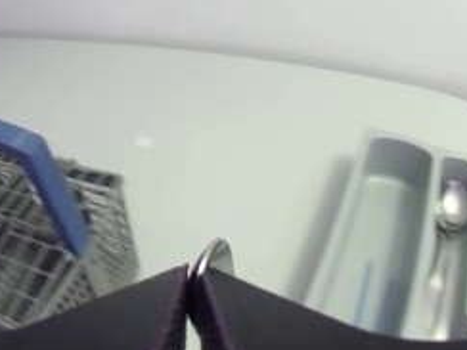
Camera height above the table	13.6 inches
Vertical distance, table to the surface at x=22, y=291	4.6 inches
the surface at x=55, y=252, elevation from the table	4.8 inches
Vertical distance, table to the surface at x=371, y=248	0.0 inches
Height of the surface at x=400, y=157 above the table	1.5 inches
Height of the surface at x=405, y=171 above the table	0.9 inches
